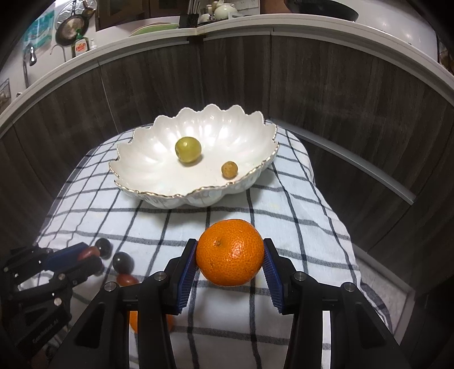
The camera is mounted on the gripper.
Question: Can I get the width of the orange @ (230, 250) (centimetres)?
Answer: Roughly 4.2 centimetres

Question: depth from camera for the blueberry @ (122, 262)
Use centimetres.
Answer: Roughly 16.7 centimetres

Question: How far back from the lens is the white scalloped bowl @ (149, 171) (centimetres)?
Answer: Roughly 30.1 centimetres

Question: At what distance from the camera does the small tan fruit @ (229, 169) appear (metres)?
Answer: Roughly 0.262 metres

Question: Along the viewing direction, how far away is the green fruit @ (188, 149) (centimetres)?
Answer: Roughly 28.6 centimetres

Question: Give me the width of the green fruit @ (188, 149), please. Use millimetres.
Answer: Roughly 46 millimetres

